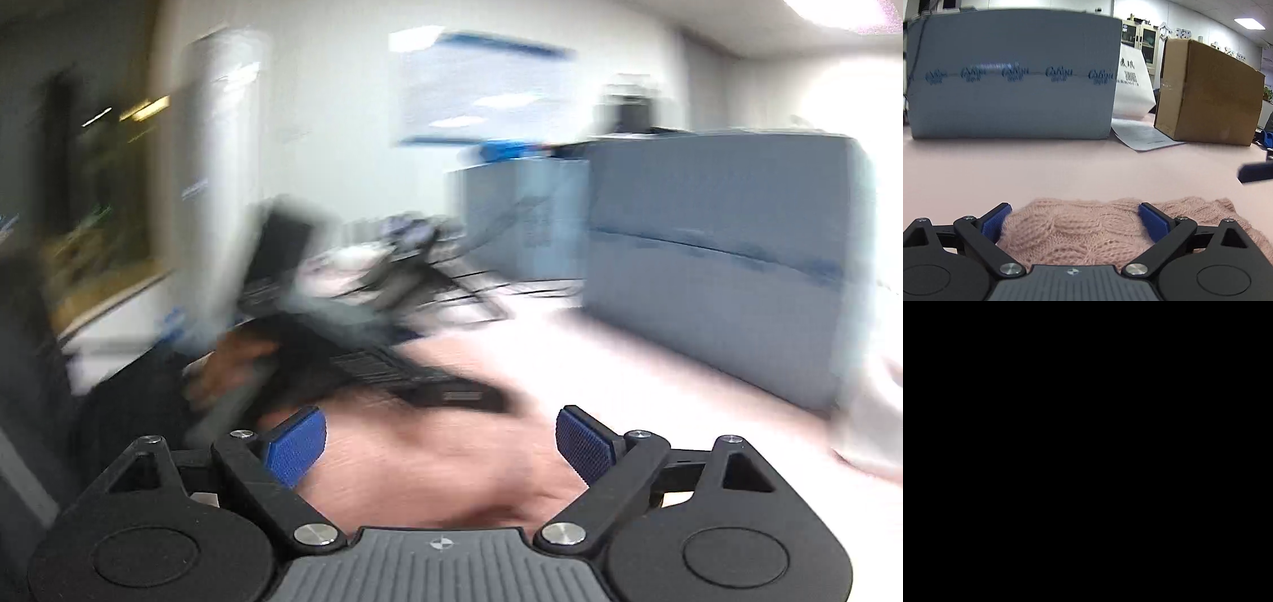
As far as I can tell, the pink bench at (1044, 169) is 34 cm from the camera.
Going straight from the white bag at (1133, 88) to the large grey box at (1012, 83) covers 44 cm.
Looking through the camera, the white bag at (1133, 88) is about 71 cm away.
As the crow flies, the pink bench at (1044, 169) to the brown carton at (1205, 94) is 48 cm.
